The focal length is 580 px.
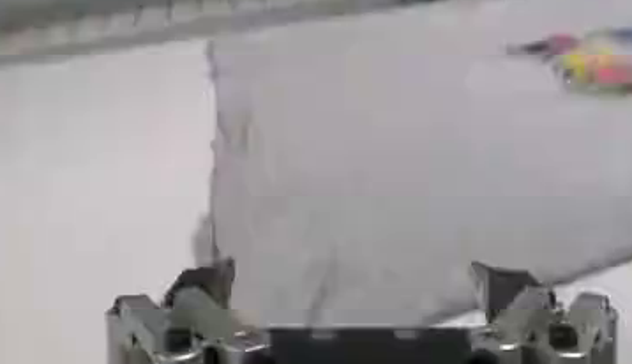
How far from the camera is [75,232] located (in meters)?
0.384

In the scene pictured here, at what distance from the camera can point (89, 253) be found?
1.191 feet

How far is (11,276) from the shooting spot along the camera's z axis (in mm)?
353

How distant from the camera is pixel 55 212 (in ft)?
1.328

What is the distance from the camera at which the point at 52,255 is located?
36.5 cm

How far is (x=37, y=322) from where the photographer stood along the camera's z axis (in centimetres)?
31.7
